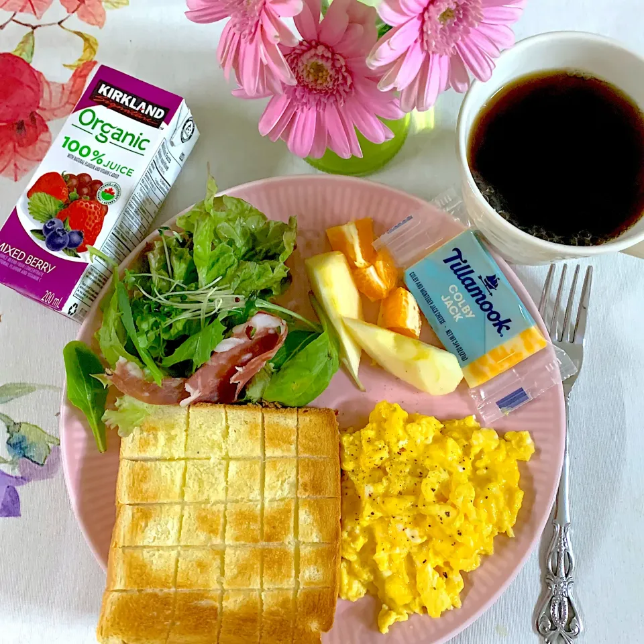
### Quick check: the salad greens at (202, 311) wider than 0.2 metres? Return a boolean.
false

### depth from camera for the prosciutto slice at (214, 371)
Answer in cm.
approx. 45.5 centimetres

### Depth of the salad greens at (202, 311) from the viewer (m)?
approx. 0.444 metres

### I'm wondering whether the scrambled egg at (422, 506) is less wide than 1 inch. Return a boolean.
false

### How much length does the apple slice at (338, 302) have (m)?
approx. 0.071 metres

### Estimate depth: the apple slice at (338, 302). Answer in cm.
approx. 45.7 centimetres

